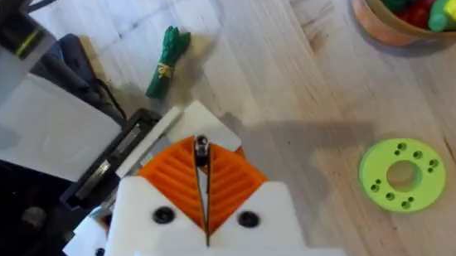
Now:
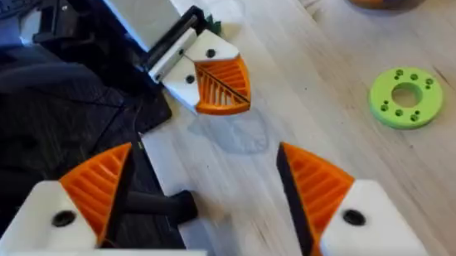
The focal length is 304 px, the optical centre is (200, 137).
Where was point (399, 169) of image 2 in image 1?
[376, 251]
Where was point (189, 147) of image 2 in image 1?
hidden
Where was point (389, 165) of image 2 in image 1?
[367, 245]
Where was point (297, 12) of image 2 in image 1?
[291, 31]
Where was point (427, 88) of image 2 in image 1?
[429, 171]
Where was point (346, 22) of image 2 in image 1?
[351, 58]
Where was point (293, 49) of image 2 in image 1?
[281, 87]
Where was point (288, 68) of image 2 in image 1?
[272, 112]
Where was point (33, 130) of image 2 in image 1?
out of view
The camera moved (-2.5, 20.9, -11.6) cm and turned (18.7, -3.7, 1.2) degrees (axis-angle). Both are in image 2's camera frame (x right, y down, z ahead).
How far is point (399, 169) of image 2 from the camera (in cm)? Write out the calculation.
Same point in image 1: (376, 251)
Lens distortion: small
With the camera's turn undone = (376, 251) rotated by (-18.7, 3.7, -1.2) degrees = (449, 390)
Shift in y = 390 - 169 = 221 px
Pixels from centre = 390 - 137 = 253 px
Depth = (focal length · move down - pixels from centre · move ahead) / shift = (304 · 20.9 - 253 · (-11.6)) / 221 = (6353.6 - (-2934.8)) / 221 = 9288.4 / 221 = 42.0 cm
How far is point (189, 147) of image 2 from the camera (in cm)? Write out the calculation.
Same point in image 1: hidden, so can't triangulate
Depth ≈ 51.3 cm
